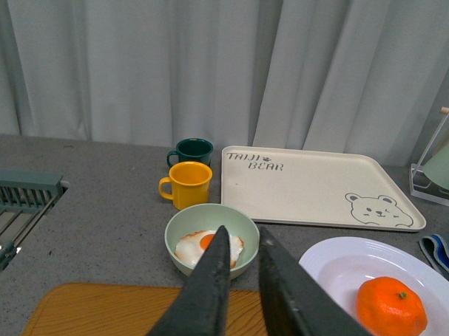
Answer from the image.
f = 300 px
Can you confirm the plate at pixel (342,262) lies to the right of the end effector?
A. Yes B. No
A. Yes
If we only count the gripper's forward direction, how far is the plate at pixel (342,262) from the fingertips?
A. 0.164 m B. 0.340 m C. 0.489 m D. 0.236 m
D. 0.236 m
wrist view, fingers at the plate at pixel (342,262), up or down?
A. down B. up
A. down
